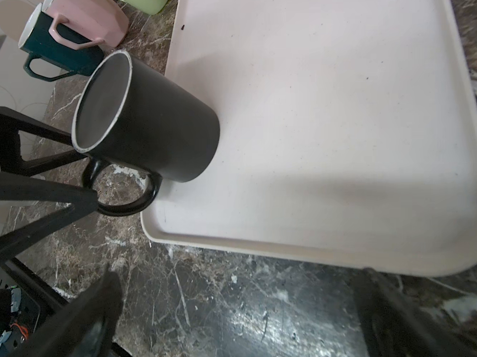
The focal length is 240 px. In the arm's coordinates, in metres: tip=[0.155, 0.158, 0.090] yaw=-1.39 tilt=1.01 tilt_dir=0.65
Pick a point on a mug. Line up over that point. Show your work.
Mug: at (143, 125)
Going straight down, the gripper lands at: (312, 268)
Offset right in the image: about -0.085 m
Offset up in the image: about 0.089 m
Image right, in the arm's axes = (cos(yaw), sin(yaw)) = (cos(-1.39), sin(-1.39)) = (0.180, -0.984)
Image up, in the arm's axes = (-sin(yaw), cos(yaw)) = (0.984, 0.180)
Move = offset right * image right + offset up * image up = -0.085 * (0.180, -0.984) + 0.089 * (0.984, 0.180) = (0.072, 0.100) m
Goal = tip + move = (0.155, 0.158) + (0.072, 0.100) = (0.227, 0.258) m
Distance to move = sqrt(0.072^2 + 0.100^2) = 0.123 m
Lined up already (within 0.02 m)? 0.123 >= 0.02, so no
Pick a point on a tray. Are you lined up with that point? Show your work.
Tray: at (317, 48)
Going straight down, the gripper lands at: (312, 268)
Offset right in the image: about 0.024 m
Offset up in the image: about 0.155 m
Image right, in the arm's axes = (cos(yaw), sin(yaw)) = (cos(-1.39), sin(-1.39)) = (0.180, -0.984)
Image up, in the arm's axes = (-sin(yaw), cos(yaw)) = (0.984, 0.180)
Move = offset right * image right + offset up * image up = 0.024 * (0.180, -0.984) + 0.155 * (0.984, 0.180) = (0.157, 0.004) m
Goal = tip + move = (0.155, 0.158) + (0.157, 0.004) = (0.312, 0.162) m
Distance to move = sqrt(0.157^2 + 0.004^2) = 0.157 m
Lined up (within 0.02 m)? 0.157 >= 0.02, so no
